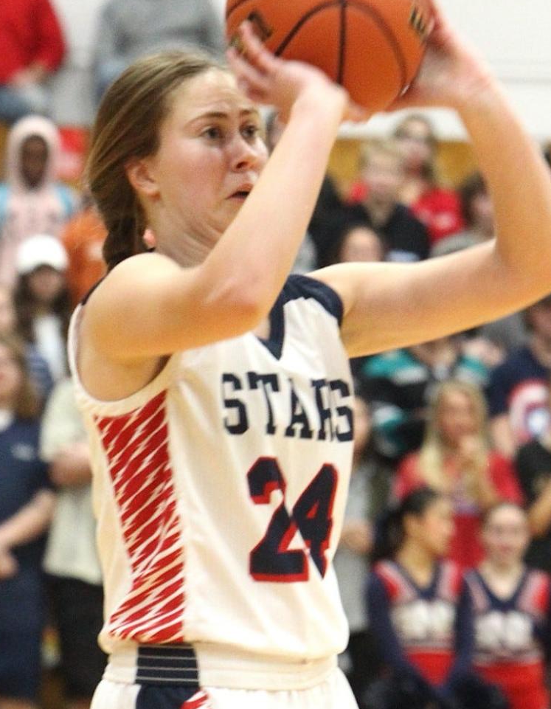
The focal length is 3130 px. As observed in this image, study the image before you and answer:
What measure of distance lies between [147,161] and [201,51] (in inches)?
12.1

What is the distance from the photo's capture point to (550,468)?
13.2 m

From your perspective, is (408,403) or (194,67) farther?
(408,403)

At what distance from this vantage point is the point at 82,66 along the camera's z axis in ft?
66.5

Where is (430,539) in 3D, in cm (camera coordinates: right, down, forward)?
(62, 74, 1261)

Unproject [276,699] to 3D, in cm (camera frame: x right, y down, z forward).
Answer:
(0, 58, 528)

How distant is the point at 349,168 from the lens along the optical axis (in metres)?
19.6

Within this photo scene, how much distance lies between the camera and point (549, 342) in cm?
1407

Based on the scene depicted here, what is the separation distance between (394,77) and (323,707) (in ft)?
3.57

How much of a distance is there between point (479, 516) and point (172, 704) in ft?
25.6

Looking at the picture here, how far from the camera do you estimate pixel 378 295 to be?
590 centimetres

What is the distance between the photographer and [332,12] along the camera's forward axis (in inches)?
207

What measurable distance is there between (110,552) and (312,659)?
0.43 meters

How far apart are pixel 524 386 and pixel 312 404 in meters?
8.52

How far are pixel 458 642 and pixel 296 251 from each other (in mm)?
7680

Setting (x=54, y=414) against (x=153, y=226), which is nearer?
(x=153, y=226)

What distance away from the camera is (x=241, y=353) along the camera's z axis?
5.42 meters

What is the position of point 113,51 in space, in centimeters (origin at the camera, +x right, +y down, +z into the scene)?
(-100, -187, 1934)

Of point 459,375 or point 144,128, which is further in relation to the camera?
point 459,375

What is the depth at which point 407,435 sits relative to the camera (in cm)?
1345

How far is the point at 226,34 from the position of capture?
18.4ft
